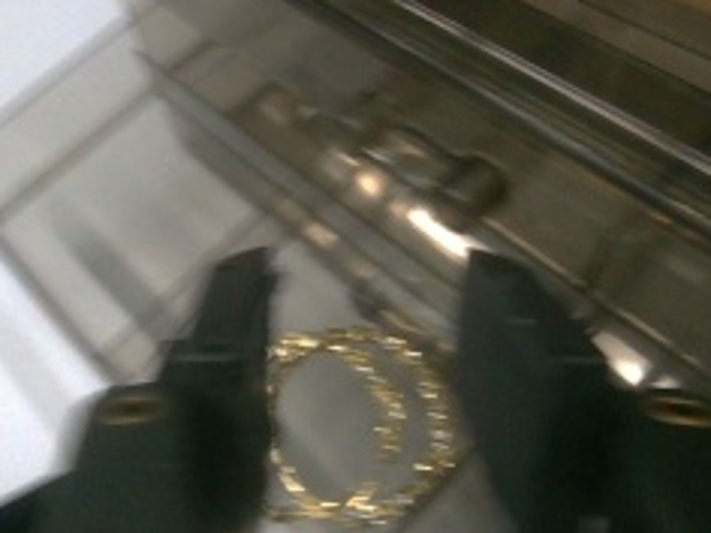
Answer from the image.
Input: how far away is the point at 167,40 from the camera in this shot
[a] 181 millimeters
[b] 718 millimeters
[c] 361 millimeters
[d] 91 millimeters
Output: [a]
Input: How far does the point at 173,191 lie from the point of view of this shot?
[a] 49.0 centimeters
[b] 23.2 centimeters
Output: [b]
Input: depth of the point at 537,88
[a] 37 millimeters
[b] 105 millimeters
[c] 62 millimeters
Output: [b]
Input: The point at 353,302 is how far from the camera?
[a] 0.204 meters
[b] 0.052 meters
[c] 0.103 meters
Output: [a]
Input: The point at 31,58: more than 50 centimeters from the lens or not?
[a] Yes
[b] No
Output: [b]
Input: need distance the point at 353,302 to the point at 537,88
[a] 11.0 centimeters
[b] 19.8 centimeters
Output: [a]
